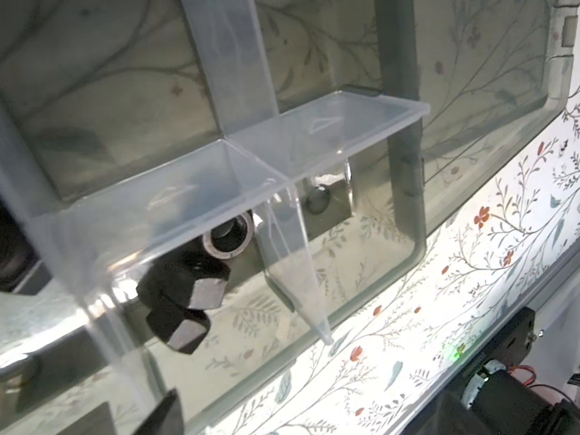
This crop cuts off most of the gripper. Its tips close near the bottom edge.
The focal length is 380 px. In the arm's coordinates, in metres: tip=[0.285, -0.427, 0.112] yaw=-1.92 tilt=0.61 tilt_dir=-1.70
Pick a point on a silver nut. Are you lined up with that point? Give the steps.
Silver nut: at (231, 237)
Going straight down, the gripper lands at: (206, 289)
Offset right in the image: about 0.018 m
Offset up in the image: about 0.011 m
Image right, in the arm's axes = (cos(yaw), sin(yaw)) = (cos(-1.92), sin(-1.92)) = (-0.342, -0.940)
Image up, in the arm's axes = (-sin(yaw), cos(yaw)) = (0.940, -0.342)
Move = offset right * image right + offset up * image up = 0.018 * (-0.342, -0.940) + 0.011 * (0.940, -0.342) = (0.004, -0.021) m
Target = tip + move = (0.285, -0.427) + (0.004, -0.021) = (0.289, -0.448) m
Length of the move = sqrt(0.004^2 + (-0.021)^2) = 0.021 m
Lined up (within 0.02 m)? 0.021 >= 0.02, so no
